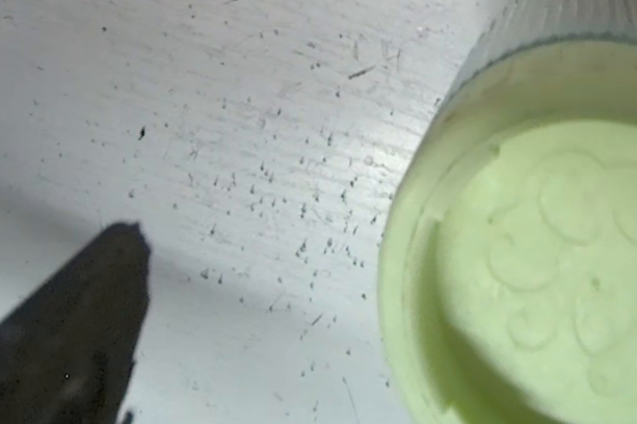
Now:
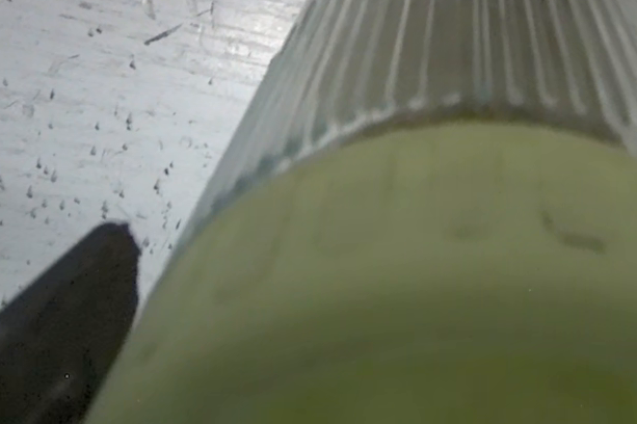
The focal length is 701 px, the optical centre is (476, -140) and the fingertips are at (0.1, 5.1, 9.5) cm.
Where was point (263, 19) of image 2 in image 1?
[434, 66]
